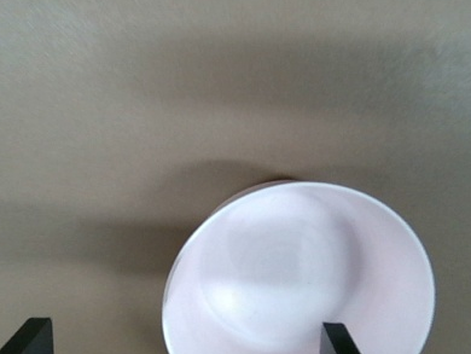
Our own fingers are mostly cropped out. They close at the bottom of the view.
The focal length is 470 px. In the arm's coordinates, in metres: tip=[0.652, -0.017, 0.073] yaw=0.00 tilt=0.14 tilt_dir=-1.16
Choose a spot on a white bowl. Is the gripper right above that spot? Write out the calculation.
White bowl: at (291, 257)
Where the gripper would land: (187, 281)
Gap right in the picture ≈ 0.052 m
Gap up in the picture ≈ 0.003 m
Picture right, in the arm's axes = (cos(yaw), sin(yaw)) = (cos(0.00), sin(0.00)) = (1.000, 0.000)
Picture up, in the arm's axes = (-sin(yaw), cos(yaw)) = (0.000, 1.000)
Move = gap right * picture right + gap up * picture up = 0.052 * (1.000, 0.000) + 0.003 * (0.000, 1.000) = (0.052, 0.003) m
Target = tip + move = (0.652, -0.017) + (0.052, 0.003) = (0.704, -0.014) m
Length of the move = sqrt(0.052^2 + 0.003^2) = 0.052 m
Lined up (within 0.02 m)? 0.052 >= 0.02, so no
